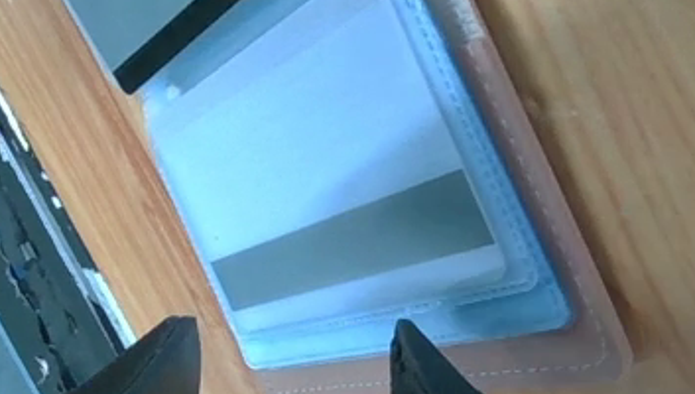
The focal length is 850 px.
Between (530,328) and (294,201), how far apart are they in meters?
0.054

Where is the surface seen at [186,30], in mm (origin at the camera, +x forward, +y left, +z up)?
(169, 32, 33)

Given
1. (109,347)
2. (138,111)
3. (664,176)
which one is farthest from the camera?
(109,347)

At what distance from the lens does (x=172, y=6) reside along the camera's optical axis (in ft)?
0.552

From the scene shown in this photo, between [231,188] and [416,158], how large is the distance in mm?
55

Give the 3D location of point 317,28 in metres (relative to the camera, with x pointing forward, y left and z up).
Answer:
(0.143, 0.005, 0.028)

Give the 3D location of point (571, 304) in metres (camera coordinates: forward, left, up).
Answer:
(0.135, -0.036, -0.017)

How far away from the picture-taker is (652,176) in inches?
4.84

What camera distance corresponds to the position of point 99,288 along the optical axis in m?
0.287

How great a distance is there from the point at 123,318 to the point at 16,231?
6.8 centimetres

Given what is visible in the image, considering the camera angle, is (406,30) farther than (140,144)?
No

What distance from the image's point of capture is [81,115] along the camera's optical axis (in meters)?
0.244

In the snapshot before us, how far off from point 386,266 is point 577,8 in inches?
2.24

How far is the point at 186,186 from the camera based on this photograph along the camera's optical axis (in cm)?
19.3

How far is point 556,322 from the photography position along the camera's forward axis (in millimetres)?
133

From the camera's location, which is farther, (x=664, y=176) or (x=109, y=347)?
(x=109, y=347)

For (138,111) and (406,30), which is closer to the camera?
(406,30)

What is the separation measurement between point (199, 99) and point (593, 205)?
8.4 cm

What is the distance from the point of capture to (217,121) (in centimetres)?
17.4

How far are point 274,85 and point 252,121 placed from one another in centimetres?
1.2

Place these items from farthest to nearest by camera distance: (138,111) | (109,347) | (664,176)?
1. (109,347)
2. (138,111)
3. (664,176)

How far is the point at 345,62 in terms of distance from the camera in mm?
141

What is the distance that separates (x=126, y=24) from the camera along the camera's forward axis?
0.182 m
